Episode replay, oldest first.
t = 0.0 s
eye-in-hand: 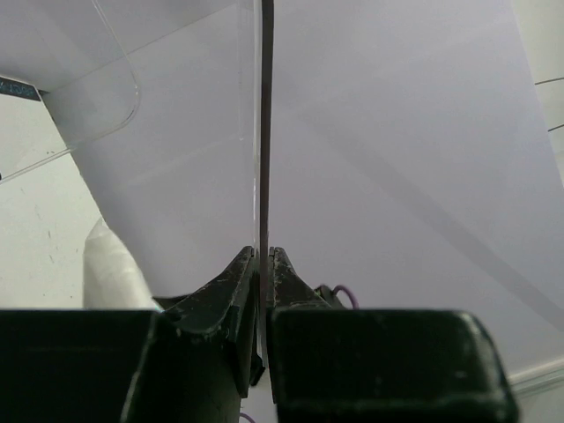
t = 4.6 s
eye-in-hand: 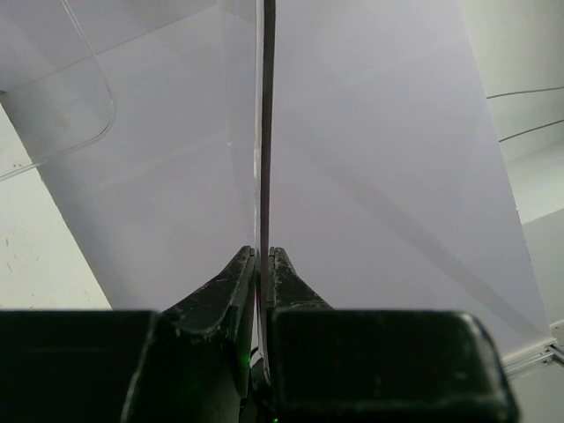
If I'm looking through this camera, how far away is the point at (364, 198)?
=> I'd say 31.0 in.
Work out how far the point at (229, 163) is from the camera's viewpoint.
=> That's 30.0 in.
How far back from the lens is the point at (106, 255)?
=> Roughly 30.6 in from the viewpoint.
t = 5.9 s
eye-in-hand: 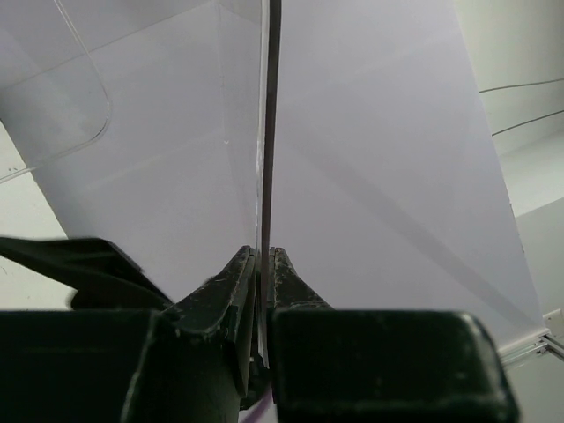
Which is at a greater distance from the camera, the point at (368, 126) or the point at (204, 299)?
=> My answer is the point at (368, 126).
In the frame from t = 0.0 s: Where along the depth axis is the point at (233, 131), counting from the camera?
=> Estimated at 29.6 in.
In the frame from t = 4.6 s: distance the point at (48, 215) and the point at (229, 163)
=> Around 14.6 in.
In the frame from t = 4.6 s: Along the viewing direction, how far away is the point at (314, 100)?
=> Estimated at 29.3 in.
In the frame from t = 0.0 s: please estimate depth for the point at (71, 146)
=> It's roughly 30.2 in from the lens.
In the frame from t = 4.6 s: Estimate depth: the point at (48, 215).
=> Somewhere near 26.1 in.
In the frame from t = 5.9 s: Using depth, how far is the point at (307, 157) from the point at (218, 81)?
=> Around 9.7 in, point to point.
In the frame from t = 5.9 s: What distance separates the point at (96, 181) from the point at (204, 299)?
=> It comes to 30.0 in.
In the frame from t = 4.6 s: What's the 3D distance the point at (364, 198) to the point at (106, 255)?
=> The distance is about 23.6 in.
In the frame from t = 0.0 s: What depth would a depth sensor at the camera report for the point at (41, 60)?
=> The point at (41, 60) sits about 24.4 in away.
